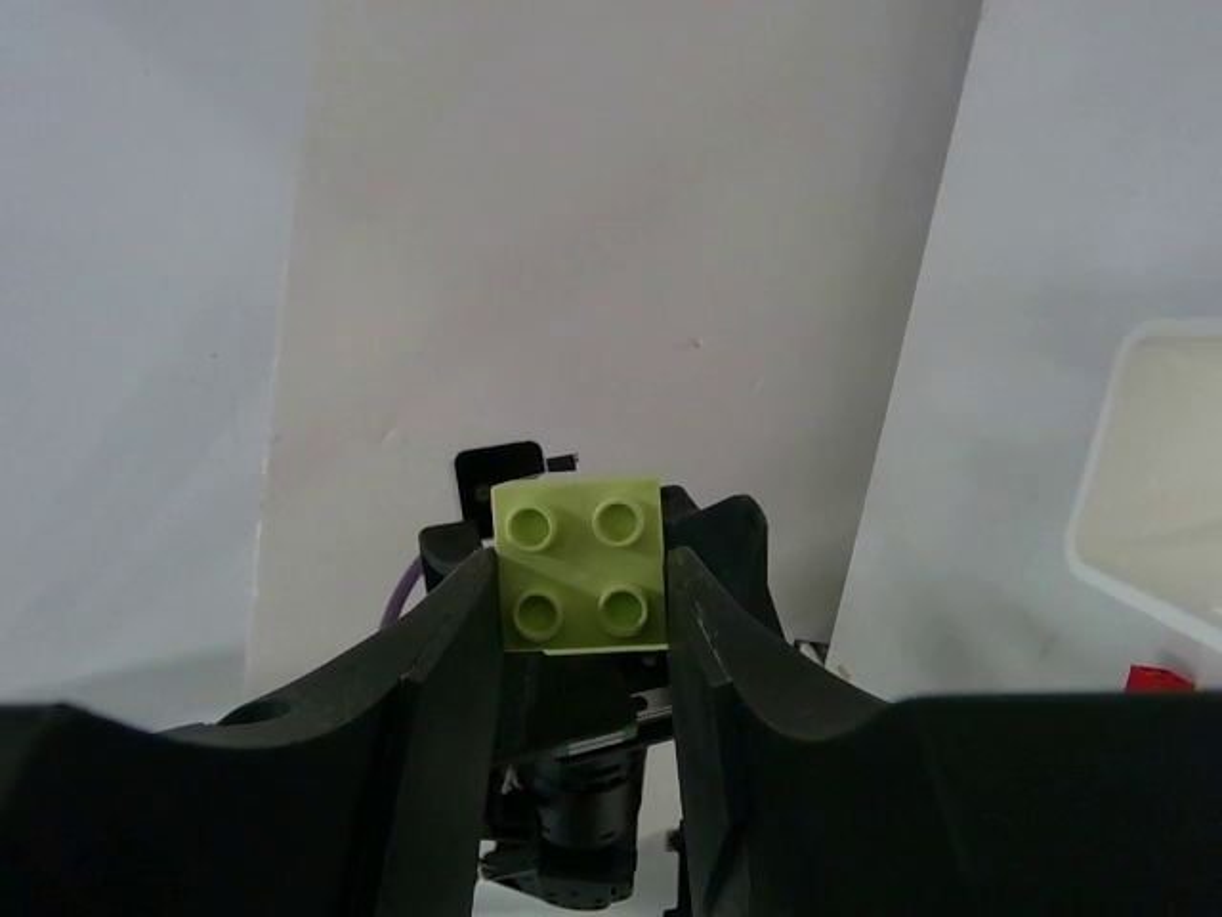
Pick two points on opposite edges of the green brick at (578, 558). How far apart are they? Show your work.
Actual size ≈ 3.2 cm
Edges: (575, 480), (583, 651)
Size in the image = √((583 - 575)² + (651 - 480)²) = 171 px
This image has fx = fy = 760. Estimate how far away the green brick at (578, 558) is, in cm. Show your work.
Distance = focal length · actual size / size in the image = 760 · 3.2 / 171 = 14.2 cm
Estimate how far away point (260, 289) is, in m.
0.700
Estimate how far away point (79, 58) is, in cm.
64.8
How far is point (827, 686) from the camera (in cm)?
7.8
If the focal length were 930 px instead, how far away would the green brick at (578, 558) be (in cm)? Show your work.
Distance = focal length · actual size / size in the image = 930 · 3.2 / 171 = 17.4 cm
